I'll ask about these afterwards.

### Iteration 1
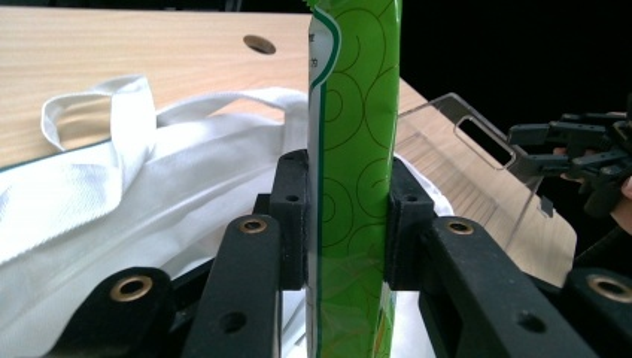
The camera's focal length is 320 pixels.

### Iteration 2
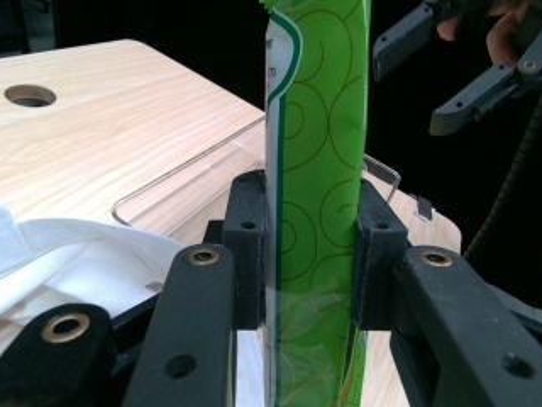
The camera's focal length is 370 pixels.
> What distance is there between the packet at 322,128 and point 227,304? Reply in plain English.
They're about 4.5 cm apart.
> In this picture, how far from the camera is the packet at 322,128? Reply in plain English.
Depth: 8.4 cm.
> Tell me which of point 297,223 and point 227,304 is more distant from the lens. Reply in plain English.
Point 297,223, by depth.
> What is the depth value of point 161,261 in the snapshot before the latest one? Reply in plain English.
18.1 cm, roughly.
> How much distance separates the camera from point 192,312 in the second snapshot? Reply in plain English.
6.1 cm from the camera.
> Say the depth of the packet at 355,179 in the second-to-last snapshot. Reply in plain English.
It's roughly 8.6 cm from the lens.
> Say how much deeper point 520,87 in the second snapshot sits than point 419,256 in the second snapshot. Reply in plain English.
Point 520,87 in the second snapshot sits 10.4 cm further back.
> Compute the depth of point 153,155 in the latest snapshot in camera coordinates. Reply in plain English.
Close to 40.8 cm.
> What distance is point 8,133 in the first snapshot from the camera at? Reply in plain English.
The camera is 23.5 cm from point 8,133 in the first snapshot.
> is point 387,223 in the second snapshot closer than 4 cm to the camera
no
